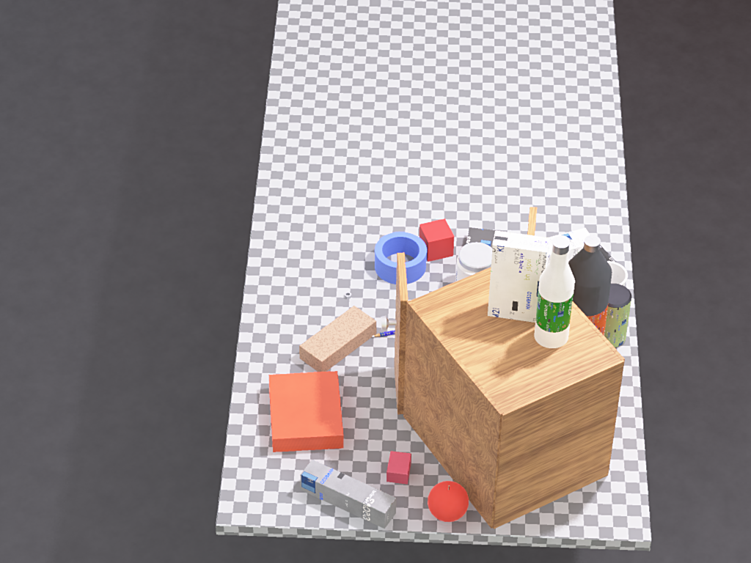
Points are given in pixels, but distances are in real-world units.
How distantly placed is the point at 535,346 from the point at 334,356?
20.25 inches

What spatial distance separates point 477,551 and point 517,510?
2.723ft

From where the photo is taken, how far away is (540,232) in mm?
4219

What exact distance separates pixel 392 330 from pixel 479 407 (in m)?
0.521

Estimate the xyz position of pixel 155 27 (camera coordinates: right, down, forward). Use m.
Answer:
(-0.627, -0.723, 5.782)

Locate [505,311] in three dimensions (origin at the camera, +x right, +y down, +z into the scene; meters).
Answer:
(0.230, 0.053, 3.596)

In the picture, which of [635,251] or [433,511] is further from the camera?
[635,251]

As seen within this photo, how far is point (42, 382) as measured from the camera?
4821 mm

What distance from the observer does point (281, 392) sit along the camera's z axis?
3.845 metres

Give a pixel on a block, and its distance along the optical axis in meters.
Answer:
(437, 239), 4.120 meters

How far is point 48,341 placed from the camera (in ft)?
16.127

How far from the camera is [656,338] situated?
4.942 metres

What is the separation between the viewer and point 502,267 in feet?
11.556

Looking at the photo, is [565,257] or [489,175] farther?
[489,175]

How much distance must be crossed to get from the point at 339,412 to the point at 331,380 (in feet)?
0.272

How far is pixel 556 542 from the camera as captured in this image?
3667 mm

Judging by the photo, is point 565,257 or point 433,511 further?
point 433,511

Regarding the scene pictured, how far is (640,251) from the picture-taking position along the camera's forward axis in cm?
515.7
